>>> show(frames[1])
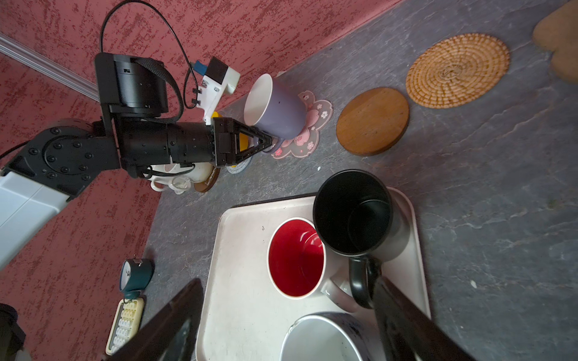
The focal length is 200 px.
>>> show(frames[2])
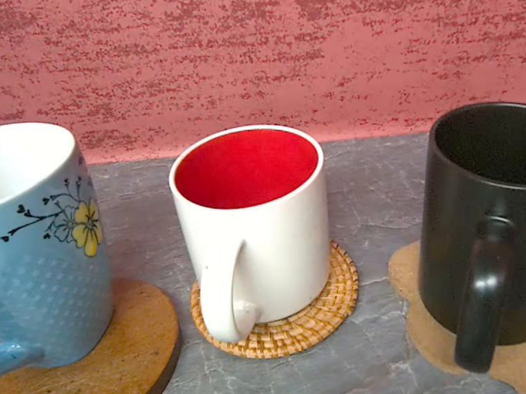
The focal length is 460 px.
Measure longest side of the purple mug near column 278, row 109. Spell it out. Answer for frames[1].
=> Twelve centimetres
